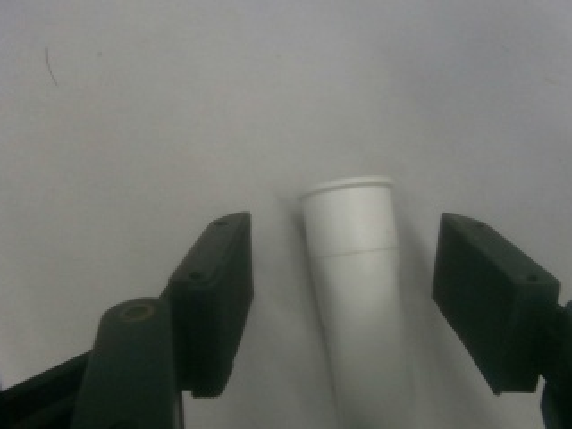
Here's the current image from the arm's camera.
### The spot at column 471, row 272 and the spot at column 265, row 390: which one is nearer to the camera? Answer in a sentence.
Between the spot at column 471, row 272 and the spot at column 265, row 390, the one closer to the camera is the spot at column 471, row 272.

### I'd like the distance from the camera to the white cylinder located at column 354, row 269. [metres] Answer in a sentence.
Measured from the camera, the white cylinder located at column 354, row 269 is 0.096 m away.

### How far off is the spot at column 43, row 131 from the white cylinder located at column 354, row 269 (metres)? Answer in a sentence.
The white cylinder located at column 354, row 269 and the spot at column 43, row 131 sit about 0.115 m from each other.

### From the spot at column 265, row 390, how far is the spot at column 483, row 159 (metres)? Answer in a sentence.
The segment joining the spot at column 265, row 390 and the spot at column 483, row 159 has a length of 0.100 m.

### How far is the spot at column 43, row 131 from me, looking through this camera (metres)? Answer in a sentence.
In this image, the depth of the spot at column 43, row 131 is roughly 0.136 m.

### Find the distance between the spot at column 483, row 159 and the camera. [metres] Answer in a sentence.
Along the camera's viewing axis, the spot at column 483, row 159 is 0.122 m out.

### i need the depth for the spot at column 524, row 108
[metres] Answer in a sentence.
The depth of the spot at column 524, row 108 is 0.123 m.

